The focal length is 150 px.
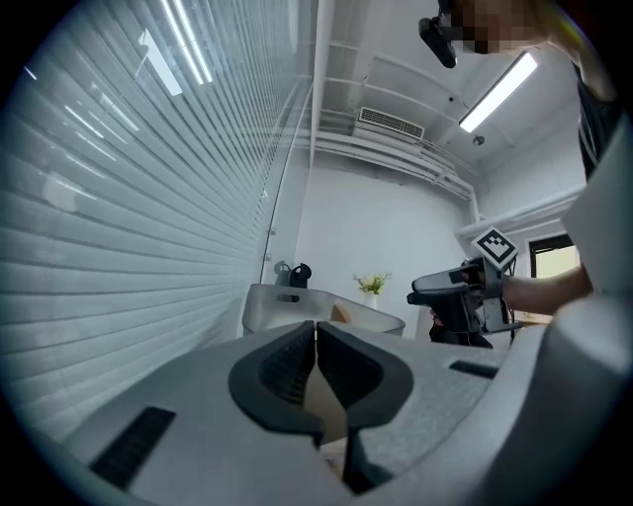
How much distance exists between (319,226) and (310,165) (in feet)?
2.742

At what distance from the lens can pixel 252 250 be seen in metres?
0.482

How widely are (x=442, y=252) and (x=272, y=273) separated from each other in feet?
9.211

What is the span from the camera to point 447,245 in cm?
217.3

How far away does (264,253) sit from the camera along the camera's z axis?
1.829 ft

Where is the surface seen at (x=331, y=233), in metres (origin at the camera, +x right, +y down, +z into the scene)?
(0.224, -0.228, 2.016)

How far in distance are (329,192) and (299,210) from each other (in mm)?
879

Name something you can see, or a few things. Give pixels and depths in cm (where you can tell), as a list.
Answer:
- white ceiling (396, 58)
- slatted air vent (390, 123): 139.3 cm
- long white strip light (500, 92)

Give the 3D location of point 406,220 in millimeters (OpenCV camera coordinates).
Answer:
(1465, -478, 2175)

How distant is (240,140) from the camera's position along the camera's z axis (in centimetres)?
27.6

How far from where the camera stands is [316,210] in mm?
2055

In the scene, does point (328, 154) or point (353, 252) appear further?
point (328, 154)

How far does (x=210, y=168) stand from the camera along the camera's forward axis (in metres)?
0.212

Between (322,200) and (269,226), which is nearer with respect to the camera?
(269,226)

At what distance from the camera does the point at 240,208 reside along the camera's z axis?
0.360 metres

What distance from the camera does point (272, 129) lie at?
42.5 centimetres

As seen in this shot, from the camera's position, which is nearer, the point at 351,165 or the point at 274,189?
the point at 274,189

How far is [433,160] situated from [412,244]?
1.379 m
